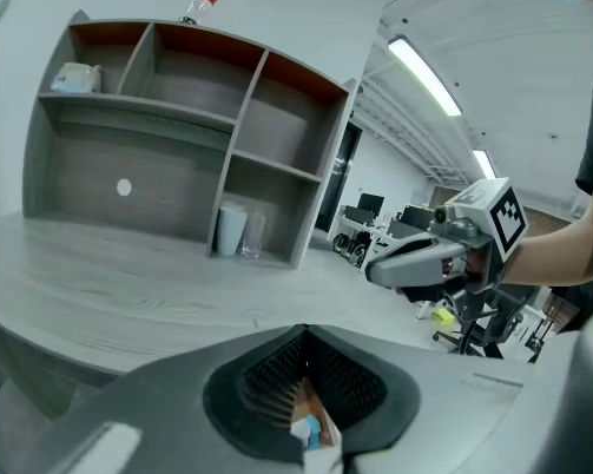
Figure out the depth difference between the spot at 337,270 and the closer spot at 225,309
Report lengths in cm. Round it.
239
